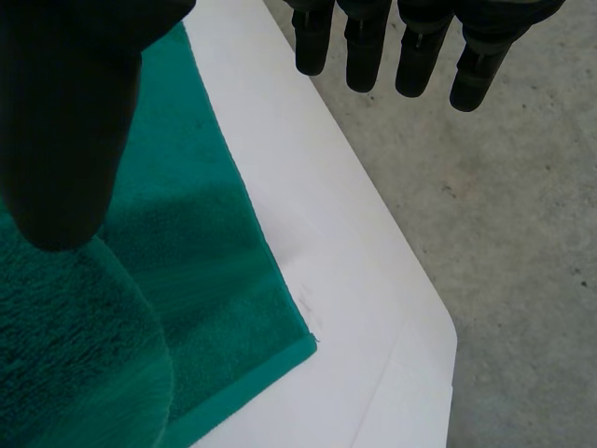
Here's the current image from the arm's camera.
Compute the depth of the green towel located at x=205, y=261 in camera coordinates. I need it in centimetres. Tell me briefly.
Roughly 26.5 cm.
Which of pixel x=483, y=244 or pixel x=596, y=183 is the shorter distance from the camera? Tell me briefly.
Pixel x=596, y=183, it seems.
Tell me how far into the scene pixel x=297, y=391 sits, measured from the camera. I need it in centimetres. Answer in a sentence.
Pixel x=297, y=391 sits about 28.2 cm away.
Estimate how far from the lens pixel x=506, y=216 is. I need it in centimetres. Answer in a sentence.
Pixel x=506, y=216 sits about 59.5 cm away.
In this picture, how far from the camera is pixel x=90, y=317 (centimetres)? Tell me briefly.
Maybe 15.0 cm.
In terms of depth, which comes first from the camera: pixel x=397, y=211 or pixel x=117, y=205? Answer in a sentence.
It looks like pixel x=117, y=205 is nearer.
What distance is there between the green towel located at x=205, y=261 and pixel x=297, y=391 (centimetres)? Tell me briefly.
~12.2 cm
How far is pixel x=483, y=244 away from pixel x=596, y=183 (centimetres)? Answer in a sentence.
It comes to 17.7 cm.
